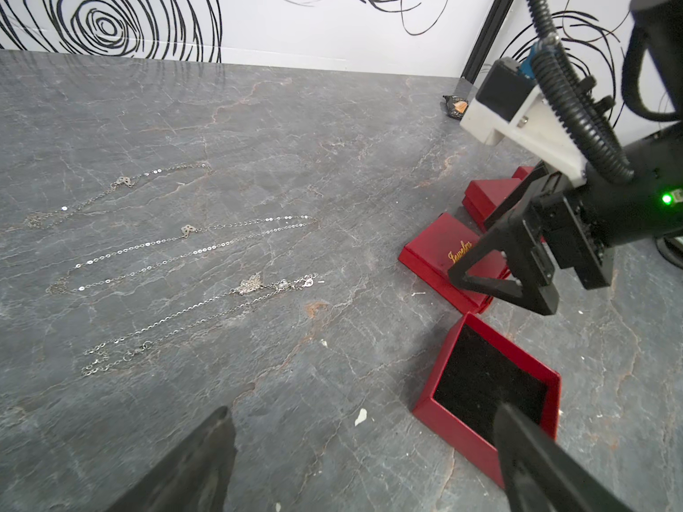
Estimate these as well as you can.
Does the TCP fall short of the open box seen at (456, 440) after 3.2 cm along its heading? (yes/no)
Yes

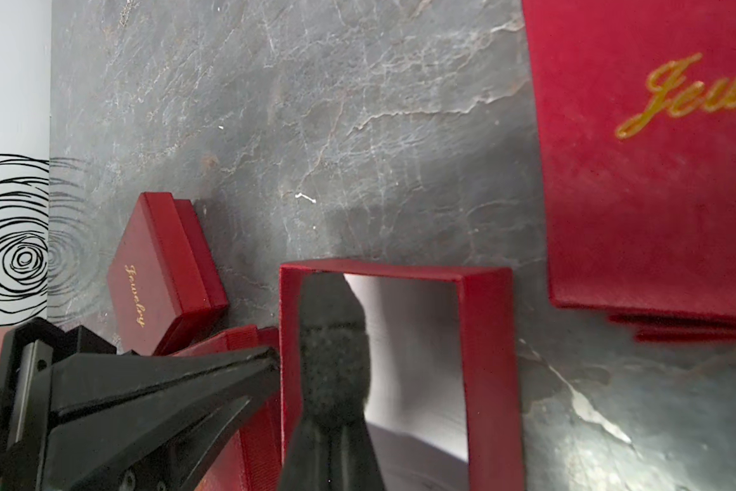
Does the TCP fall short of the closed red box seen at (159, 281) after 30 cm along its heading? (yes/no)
No

